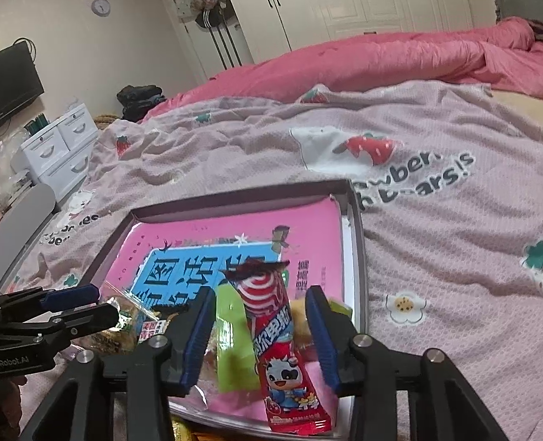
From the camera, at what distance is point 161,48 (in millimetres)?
2295

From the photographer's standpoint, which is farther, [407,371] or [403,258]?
[403,258]

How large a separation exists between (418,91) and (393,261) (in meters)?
0.374

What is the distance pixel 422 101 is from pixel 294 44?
2273mm

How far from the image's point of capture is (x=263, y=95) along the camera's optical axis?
0.577 metres

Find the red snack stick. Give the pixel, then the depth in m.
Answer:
[282, 351], 0.120 m

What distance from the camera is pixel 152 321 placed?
0.185 meters

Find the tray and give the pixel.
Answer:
[356,269]

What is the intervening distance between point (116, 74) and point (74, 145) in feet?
3.638

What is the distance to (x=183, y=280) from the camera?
243 millimetres

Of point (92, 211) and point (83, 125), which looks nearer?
point (92, 211)

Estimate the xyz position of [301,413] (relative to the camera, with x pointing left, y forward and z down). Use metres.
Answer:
(-0.019, 0.114, 0.110)

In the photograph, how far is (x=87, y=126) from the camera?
1.231 m

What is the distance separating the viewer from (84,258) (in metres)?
0.318

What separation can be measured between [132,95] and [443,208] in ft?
7.631

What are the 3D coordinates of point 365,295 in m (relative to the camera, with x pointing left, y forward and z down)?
(-0.061, 0.150, 0.048)

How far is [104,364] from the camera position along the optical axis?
5.9cm

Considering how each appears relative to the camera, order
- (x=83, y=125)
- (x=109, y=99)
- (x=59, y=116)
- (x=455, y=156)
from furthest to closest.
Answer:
1. (x=109, y=99)
2. (x=83, y=125)
3. (x=59, y=116)
4. (x=455, y=156)

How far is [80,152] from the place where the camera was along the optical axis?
1190mm
